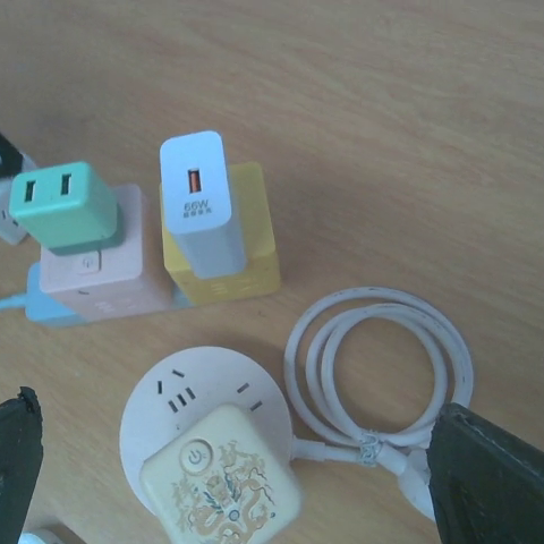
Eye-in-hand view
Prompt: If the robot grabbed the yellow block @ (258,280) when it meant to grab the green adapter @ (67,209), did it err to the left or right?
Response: right

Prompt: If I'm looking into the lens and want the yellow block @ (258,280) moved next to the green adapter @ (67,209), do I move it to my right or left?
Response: right

